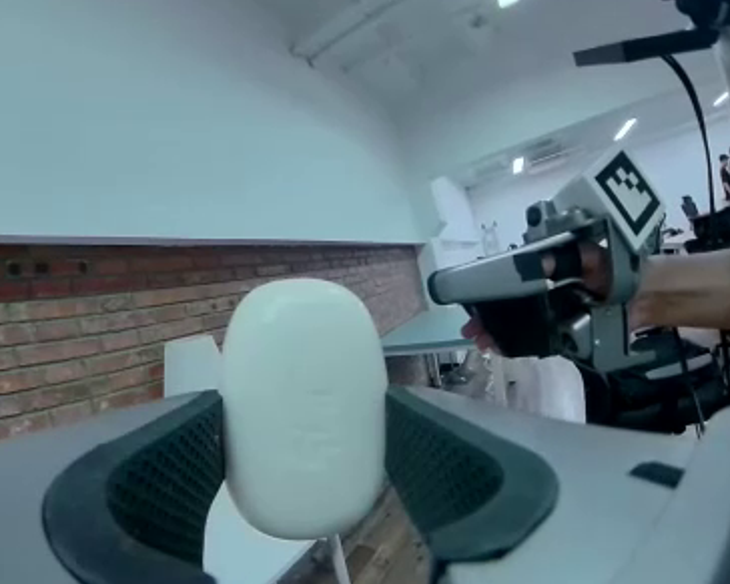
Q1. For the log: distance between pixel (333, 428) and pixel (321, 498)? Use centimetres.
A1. About 2.4 cm

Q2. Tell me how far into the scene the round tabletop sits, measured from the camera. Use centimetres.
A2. Can't see any round tabletop

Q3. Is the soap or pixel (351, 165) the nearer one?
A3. The soap

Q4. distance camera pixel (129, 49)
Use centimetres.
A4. About 62.8 cm

